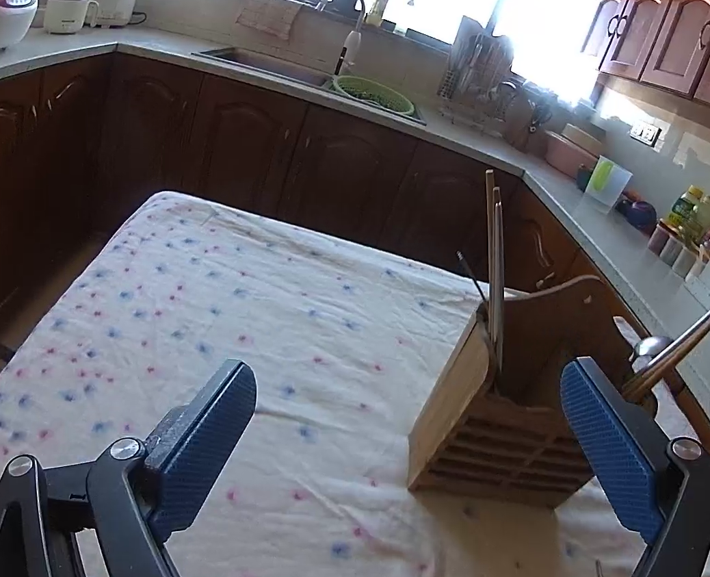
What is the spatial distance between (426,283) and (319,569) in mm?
387

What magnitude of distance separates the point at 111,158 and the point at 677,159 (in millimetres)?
2028

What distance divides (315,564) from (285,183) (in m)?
1.200

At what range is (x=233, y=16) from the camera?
1.467m

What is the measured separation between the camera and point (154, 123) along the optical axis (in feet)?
3.915

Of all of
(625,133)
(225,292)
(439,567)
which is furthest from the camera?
(625,133)

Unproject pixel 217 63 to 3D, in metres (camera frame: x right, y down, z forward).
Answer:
(-0.445, -0.675, 1.123)

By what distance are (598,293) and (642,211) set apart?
4.052 ft

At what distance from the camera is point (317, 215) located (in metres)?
1.354

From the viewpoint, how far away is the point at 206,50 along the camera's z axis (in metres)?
1.268

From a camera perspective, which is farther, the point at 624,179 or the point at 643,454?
the point at 624,179

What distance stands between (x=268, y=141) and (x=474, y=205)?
0.690 metres

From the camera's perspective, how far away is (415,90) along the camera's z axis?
162.7 cm

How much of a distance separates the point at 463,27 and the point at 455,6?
0.889 ft

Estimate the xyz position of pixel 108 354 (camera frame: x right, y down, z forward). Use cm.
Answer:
(-20.3, 5.8, 30.2)

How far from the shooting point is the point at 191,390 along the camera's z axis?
31.0 cm

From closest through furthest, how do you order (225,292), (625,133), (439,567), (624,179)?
1. (439,567)
2. (225,292)
3. (624,179)
4. (625,133)

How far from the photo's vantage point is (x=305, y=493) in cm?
27.1

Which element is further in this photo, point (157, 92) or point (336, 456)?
point (157, 92)

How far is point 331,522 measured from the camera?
25.8 cm

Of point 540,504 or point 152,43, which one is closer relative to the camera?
point 540,504

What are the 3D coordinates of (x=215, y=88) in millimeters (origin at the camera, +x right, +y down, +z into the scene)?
(-443, -593, 1139)

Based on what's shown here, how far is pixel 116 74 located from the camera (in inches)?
43.30
